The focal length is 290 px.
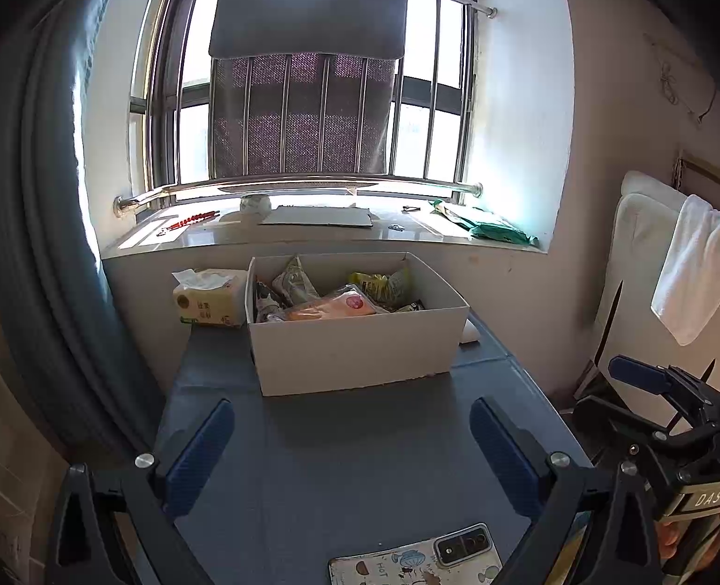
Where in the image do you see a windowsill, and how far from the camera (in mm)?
(313,230), 628 mm

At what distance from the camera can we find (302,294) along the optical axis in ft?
1.409

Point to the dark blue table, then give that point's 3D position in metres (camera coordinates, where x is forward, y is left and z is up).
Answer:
(341, 459), at (0.282, 0.021, -0.186)

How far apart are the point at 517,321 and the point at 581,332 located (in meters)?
0.456

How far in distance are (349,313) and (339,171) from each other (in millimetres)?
692

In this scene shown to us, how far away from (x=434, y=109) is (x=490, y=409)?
1.057 metres

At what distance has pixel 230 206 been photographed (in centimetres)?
84.8

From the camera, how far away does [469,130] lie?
0.982 m

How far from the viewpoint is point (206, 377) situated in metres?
0.366

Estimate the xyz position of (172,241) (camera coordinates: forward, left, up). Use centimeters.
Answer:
(55.0, 42.8, 12.7)

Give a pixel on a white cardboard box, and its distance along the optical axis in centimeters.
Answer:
(359, 351), 35.0 centimeters

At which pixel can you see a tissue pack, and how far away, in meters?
(210, 298), 0.444 meters

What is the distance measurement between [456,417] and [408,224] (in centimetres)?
52.7

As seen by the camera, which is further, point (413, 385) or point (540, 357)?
point (540, 357)

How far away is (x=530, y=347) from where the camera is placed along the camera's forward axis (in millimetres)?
874

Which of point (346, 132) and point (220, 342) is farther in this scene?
point (346, 132)

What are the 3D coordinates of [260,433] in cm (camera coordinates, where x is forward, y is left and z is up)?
(29.9, 12.0, -16.8)

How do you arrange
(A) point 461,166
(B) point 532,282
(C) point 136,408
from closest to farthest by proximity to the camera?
(C) point 136,408 < (B) point 532,282 < (A) point 461,166

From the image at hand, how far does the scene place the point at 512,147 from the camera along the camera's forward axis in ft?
2.579

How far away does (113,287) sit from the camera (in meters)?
0.498

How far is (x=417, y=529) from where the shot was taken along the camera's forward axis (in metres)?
0.207
